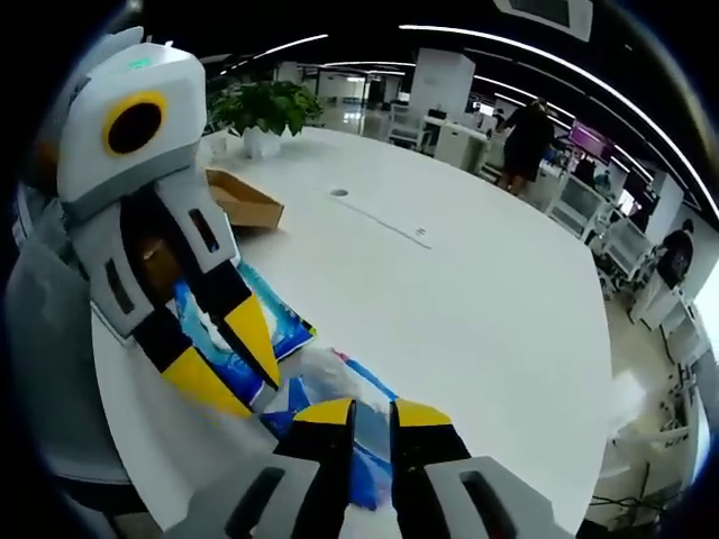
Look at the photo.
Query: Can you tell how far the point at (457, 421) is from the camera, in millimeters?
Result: Around 209 millimetres
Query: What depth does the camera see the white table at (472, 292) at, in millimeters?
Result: Around 343 millimetres
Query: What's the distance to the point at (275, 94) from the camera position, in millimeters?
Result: Around 517 millimetres
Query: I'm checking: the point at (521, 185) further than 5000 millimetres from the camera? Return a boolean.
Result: False
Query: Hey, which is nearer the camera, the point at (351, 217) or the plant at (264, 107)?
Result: The point at (351, 217)
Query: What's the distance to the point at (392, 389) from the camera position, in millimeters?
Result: Around 230 millimetres
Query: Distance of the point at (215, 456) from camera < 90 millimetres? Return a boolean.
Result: False
